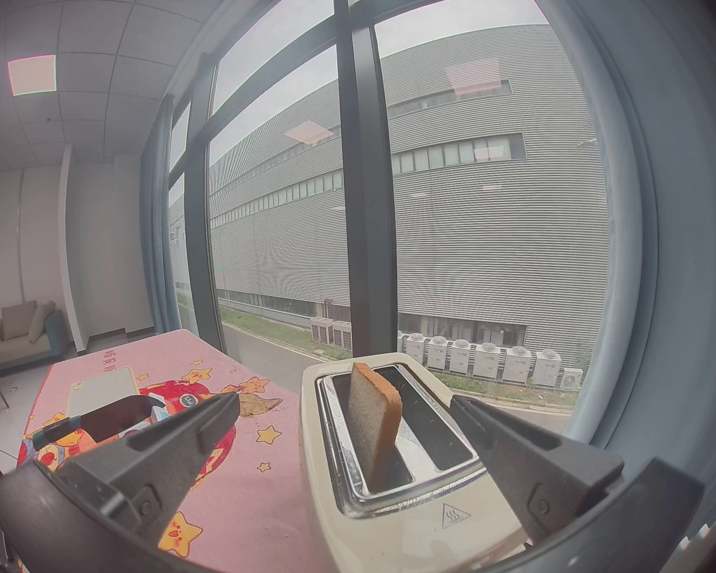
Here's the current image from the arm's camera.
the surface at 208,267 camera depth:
1.5 m
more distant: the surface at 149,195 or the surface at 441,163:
the surface at 149,195
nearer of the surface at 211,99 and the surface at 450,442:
the surface at 450,442
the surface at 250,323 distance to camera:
1.3 m
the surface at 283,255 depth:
1.0 m
